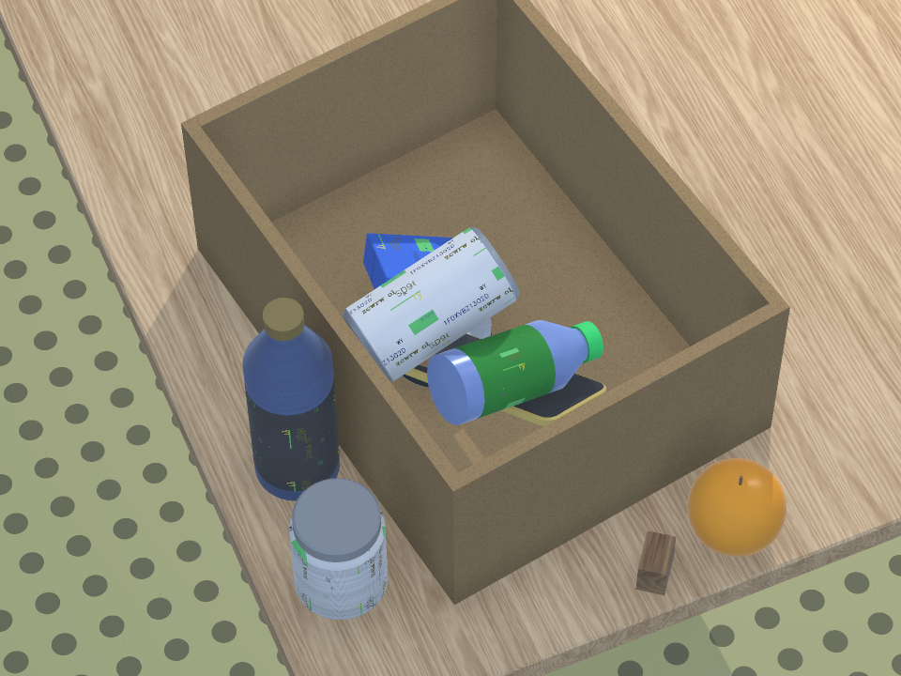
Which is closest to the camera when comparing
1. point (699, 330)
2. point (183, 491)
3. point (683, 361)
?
point (683, 361)

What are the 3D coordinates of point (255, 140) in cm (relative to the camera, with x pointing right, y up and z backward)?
(-15.7, 15.9, -234.7)

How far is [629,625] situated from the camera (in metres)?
2.24

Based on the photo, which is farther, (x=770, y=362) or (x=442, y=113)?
(x=442, y=113)

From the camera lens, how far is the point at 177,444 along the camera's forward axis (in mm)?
3220

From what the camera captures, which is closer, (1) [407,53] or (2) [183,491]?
(1) [407,53]

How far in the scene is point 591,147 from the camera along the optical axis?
236.0 cm

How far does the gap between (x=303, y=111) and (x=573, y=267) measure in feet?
0.86

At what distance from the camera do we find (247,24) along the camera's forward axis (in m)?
2.57

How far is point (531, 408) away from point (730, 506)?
6.64 inches

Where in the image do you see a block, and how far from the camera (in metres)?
[655, 562], 2.227 metres

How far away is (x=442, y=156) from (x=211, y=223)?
0.769 feet

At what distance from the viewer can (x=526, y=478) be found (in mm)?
2154

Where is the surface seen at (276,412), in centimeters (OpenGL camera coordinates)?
(-13.1, -5.6, -219.2)

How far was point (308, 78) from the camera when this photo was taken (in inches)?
91.52

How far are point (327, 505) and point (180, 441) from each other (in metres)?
1.07

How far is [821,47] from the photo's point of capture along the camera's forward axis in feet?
8.37

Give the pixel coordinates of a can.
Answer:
(432,303)

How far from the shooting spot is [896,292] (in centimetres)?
240.5
